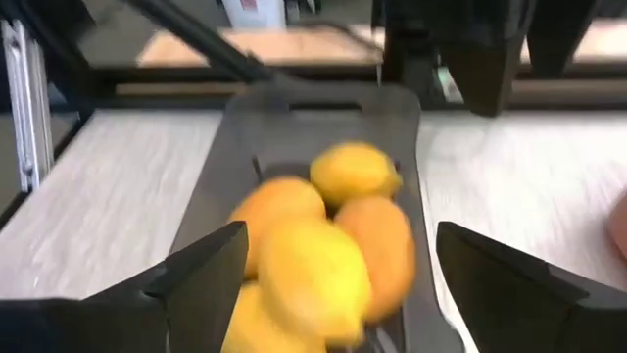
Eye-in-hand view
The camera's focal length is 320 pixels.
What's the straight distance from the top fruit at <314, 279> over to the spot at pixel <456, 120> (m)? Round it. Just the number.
0.26
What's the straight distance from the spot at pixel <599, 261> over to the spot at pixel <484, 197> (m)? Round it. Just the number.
0.08
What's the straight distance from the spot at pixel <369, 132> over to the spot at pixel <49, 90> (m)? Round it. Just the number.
0.33
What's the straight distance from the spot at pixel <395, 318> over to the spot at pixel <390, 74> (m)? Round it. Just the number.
0.23
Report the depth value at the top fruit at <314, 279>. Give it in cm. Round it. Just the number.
14
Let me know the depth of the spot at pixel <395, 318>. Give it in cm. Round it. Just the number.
21
